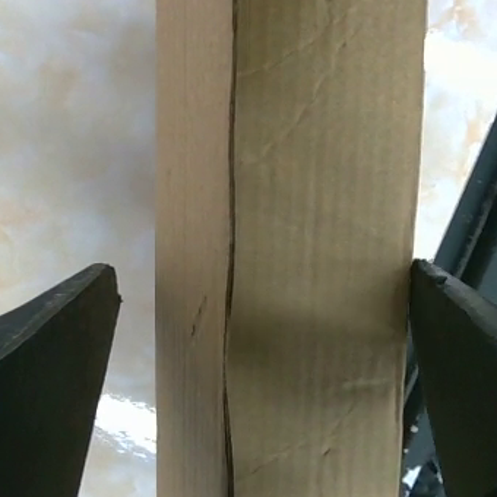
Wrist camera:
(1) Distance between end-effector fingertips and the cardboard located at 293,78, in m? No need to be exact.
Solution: 0.05 metres
